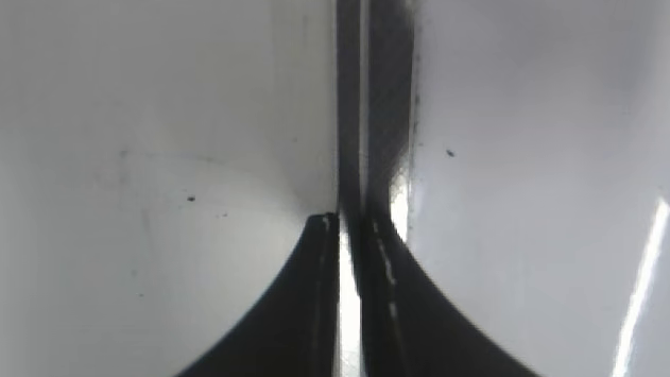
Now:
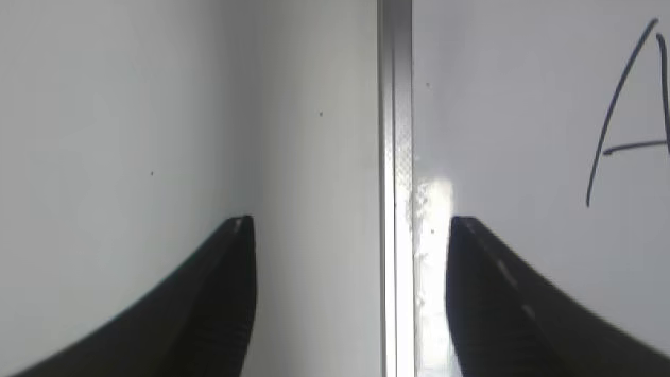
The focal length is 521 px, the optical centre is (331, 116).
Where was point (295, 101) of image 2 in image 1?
[124, 170]
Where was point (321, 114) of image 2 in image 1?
[192, 196]
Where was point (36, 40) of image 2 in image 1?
out of view
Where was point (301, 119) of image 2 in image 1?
[144, 208]
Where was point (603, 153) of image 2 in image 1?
out of view
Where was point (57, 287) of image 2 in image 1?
out of view
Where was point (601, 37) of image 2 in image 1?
out of view
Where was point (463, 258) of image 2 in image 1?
on the gripper
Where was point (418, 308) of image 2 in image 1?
out of view
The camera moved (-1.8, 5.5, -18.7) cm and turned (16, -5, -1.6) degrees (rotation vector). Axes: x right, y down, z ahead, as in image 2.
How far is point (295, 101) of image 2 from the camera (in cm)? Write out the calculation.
Same point in image 1: (124, 170)
Lens distortion: small
With the camera's turn undone = (124, 170) rotated by (-16, 5, 1.6) degrees = (159, 316)
Disparity in y = 316 - 101 = 215 px
Pixels from centre = 316 - 116 = 200 px
Depth = (focal length * move down - pixels from centre * move ahead) / disparity = (521 * 5.5 - 200 * (-18.7)) / 215 = (2865.5 - (-3740)) / 215 = 6605.5 / 215 = 30.7 cm
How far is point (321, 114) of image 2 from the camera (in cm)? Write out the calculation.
Same point in image 1: (192, 196)
Lens distortion: small
With the camera's turn undone = (192, 196) rotated by (-16, 5, 1.6) degrees = (226, 349)
Disparity in y = 349 - 114 = 235 px
Pixels from centre = 349 - 116 = 233 px
Depth = (focal length * move down - pixels from centre * move ahead) / disparity = (521 * 5.5 - 233 * (-18.7)) / 235 = (2865.5 - (-4357.1)) / 235 = 7222.6 / 235 = 30.7 cm
